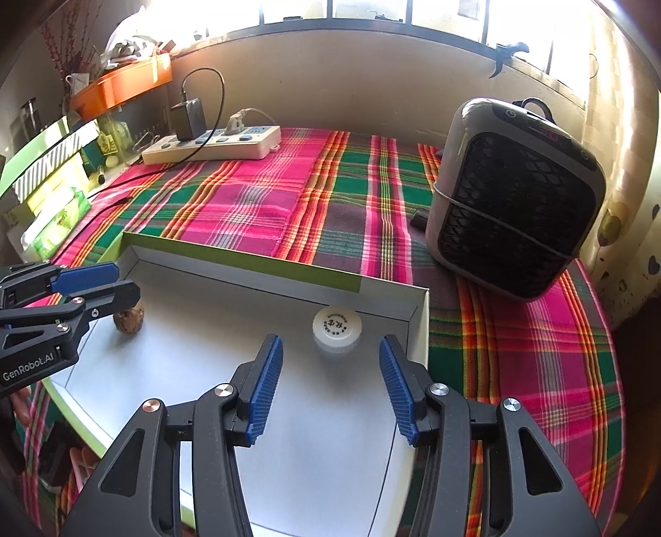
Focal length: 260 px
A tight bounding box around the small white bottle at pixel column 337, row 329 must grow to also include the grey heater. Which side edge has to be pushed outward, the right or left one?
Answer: Right
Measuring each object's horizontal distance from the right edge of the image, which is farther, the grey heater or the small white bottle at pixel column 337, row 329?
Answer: The small white bottle
